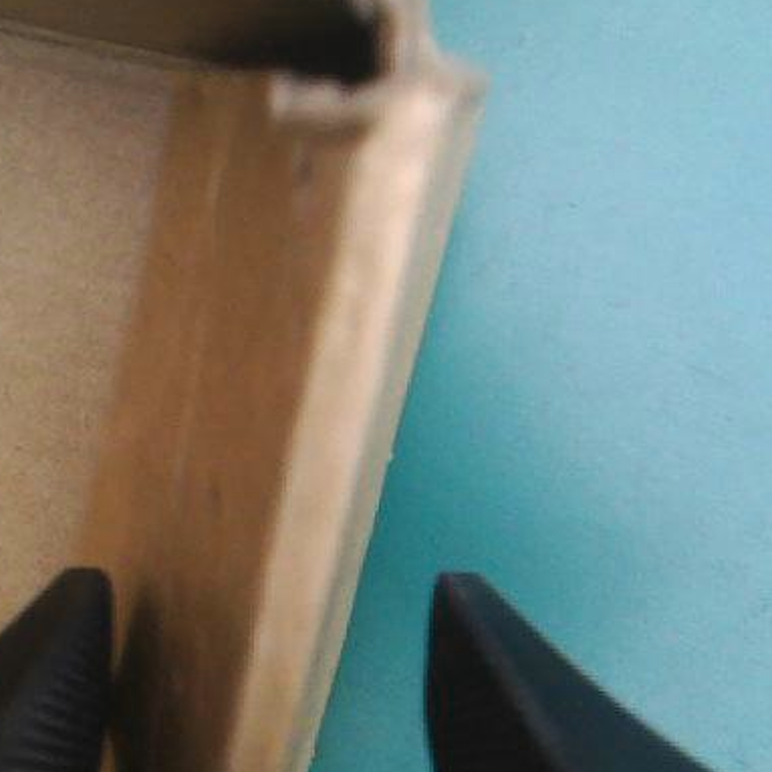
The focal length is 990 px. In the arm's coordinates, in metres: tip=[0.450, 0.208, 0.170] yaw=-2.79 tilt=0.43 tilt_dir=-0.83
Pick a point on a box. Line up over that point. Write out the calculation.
Box: pixel (29, 254)
Going straight down, the gripper lands at: (330, 554)
Offset right in the picture ≈ -0.058 m
Offset up in the picture ≈ 0.059 m
Picture right, in the arm's axes = (cos(yaw), sin(yaw)) = (cos(-2.79), sin(-2.79)) = (-0.939, -0.344)
Picture up, in the arm's axes = (-sin(yaw), cos(yaw)) = (0.344, -0.939)
Move = offset right × picture right + offset up × picture up = -0.058 × (-0.939, -0.344) + 0.059 × (0.344, -0.939) = (0.075, -0.035) m
New position = tip + move = (0.450, 0.208) + (0.075, -0.035) = (0.525, 0.173) m
Length of the move = √(0.075² + (-0.035)²) = 0.083 m
Lined up to begin with (within 0.02 m)? 0.083 ≥ 0.02, so no
